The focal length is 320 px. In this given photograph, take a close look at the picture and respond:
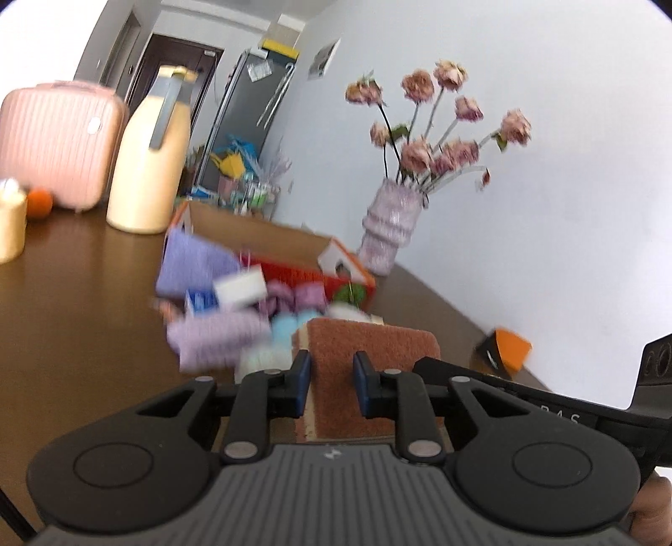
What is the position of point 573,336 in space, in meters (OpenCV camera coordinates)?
(0.520, 0.121, 0.530)

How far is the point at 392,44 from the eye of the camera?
49.75 inches

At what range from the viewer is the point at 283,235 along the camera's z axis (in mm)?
651

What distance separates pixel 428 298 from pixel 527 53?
832 mm

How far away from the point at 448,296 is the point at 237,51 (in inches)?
185.64

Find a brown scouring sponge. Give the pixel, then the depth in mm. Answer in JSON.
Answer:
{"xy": [369, 344], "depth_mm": 146}

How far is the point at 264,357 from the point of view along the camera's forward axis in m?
0.26

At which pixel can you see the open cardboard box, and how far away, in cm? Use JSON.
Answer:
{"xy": [268, 235], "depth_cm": 63.8}

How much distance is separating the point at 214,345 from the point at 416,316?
1.535ft

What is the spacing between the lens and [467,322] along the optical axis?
74.7 centimetres

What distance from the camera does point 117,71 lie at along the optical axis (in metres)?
2.53

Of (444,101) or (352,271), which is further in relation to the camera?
(444,101)

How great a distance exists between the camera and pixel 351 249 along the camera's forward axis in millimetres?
1347

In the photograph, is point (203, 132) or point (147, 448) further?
point (203, 132)

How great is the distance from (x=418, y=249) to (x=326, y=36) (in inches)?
90.73

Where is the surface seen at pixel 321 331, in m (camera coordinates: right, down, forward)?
(-0.006, 0.022, 0.136)

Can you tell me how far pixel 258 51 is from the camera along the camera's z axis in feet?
8.04

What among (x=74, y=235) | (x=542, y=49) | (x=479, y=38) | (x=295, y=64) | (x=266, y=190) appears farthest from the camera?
(x=295, y=64)

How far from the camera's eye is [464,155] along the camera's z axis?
0.63m
